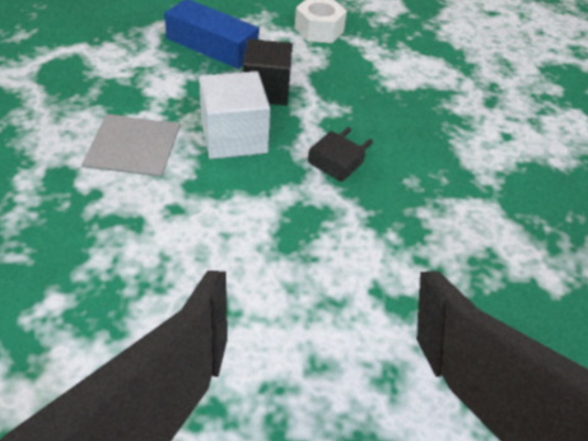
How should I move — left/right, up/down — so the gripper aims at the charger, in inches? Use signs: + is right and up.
[1.0, 0.6]
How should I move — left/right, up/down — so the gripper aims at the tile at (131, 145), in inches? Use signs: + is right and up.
[-4.7, 0.8]
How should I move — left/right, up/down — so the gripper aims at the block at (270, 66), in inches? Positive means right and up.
[-0.9, 3.0]
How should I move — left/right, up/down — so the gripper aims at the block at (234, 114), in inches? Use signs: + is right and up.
[-1.7, 1.7]
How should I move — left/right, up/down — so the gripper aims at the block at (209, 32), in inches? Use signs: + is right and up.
[-2.9, 4.1]
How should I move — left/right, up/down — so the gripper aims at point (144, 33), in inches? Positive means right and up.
[-5.2, 4.2]
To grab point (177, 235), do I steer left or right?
left
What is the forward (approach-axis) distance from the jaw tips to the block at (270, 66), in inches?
11.4
